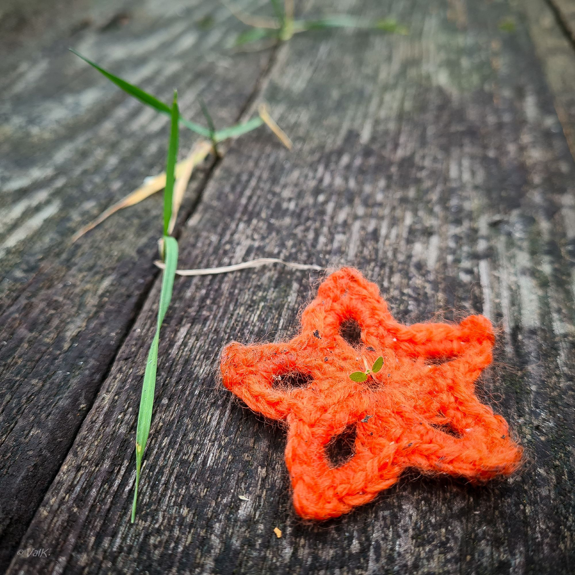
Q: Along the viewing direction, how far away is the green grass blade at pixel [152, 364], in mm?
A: 129 millimeters
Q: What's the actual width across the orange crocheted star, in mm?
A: 59 millimeters
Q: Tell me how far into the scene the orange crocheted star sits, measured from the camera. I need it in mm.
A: 125 millimeters
